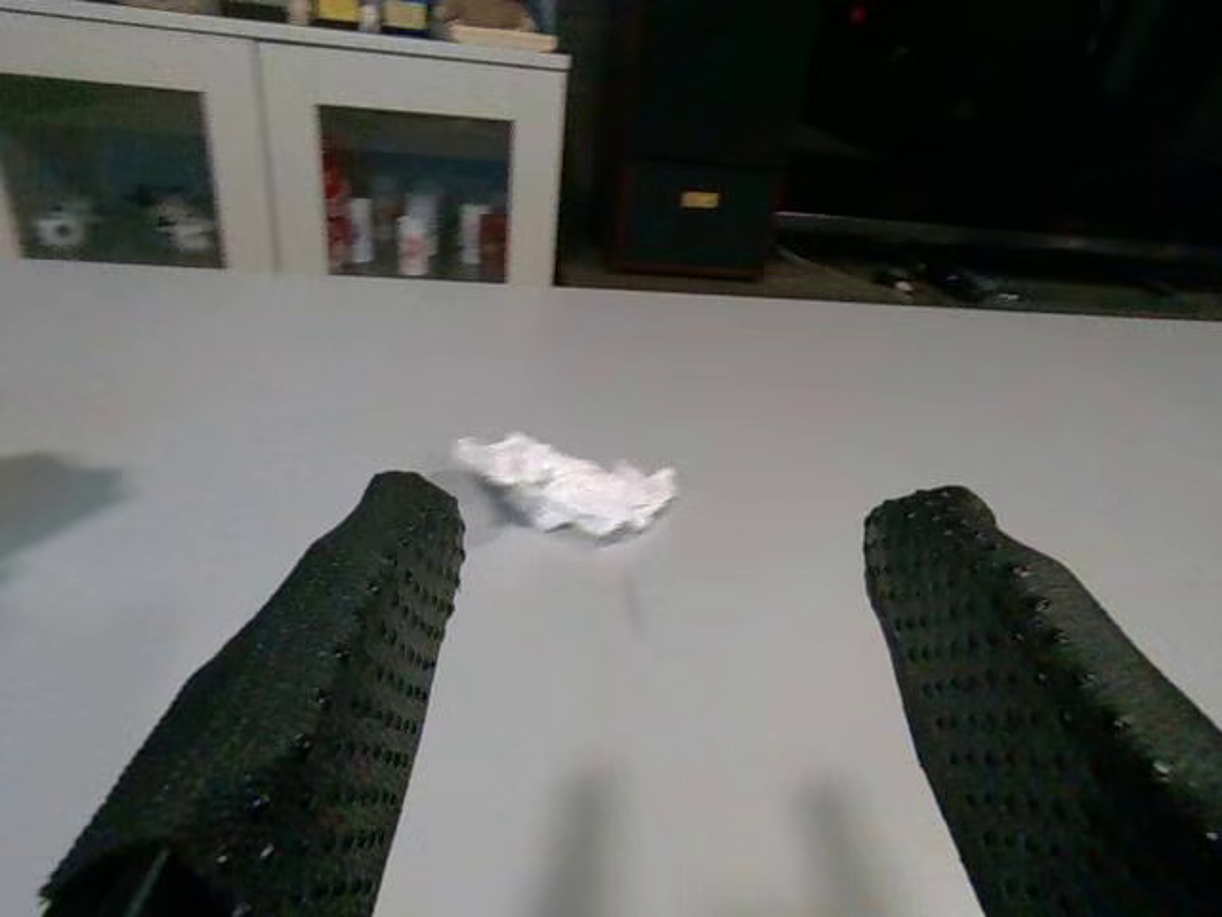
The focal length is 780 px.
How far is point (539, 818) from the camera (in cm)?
20.1
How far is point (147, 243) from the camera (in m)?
1.07
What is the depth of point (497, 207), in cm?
107.4
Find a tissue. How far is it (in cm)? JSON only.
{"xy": [568, 484], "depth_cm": 33.0}
